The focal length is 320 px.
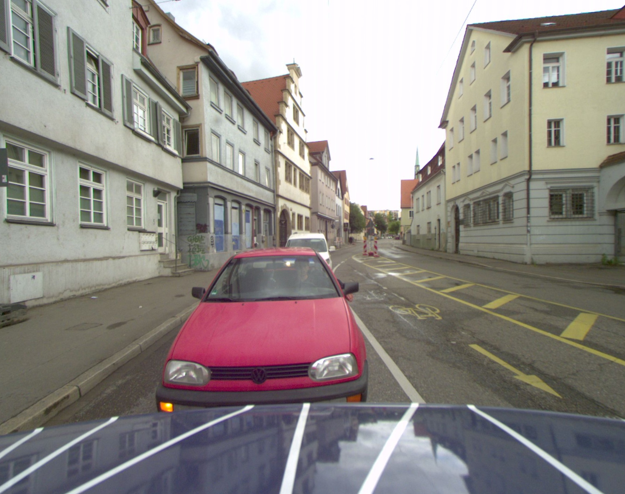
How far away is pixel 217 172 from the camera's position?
590 inches

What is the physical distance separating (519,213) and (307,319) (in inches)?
676

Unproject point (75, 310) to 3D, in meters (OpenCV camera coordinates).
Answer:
(-5.26, 1.41, 7.01)

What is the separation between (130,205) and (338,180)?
39.8m

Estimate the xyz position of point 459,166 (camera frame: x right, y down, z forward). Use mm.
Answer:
(11148, -6121, 24566)

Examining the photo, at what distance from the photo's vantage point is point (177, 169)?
43.2 ft

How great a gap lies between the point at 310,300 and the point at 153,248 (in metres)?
9.29

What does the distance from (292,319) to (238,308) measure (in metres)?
1.31

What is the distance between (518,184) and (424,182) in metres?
19.7

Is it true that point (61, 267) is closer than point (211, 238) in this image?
Yes

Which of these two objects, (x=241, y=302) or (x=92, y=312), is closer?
(x=241, y=302)

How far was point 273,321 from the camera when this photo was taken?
2.96m

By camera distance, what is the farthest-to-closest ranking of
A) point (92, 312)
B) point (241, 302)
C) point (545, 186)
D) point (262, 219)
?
point (262, 219) > point (545, 186) > point (92, 312) > point (241, 302)

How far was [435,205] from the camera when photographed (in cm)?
3111

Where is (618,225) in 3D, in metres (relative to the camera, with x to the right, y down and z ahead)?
(14.07, -1.00, 15.02)

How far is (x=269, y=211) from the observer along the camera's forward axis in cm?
2294

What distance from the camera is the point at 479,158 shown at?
2123 centimetres

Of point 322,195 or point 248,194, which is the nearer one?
point 248,194

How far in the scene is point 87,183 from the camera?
841 centimetres

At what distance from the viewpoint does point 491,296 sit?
8.63 metres

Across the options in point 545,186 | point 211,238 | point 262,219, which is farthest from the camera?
point 262,219

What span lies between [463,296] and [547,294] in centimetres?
253

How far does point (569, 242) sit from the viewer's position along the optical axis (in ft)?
51.1
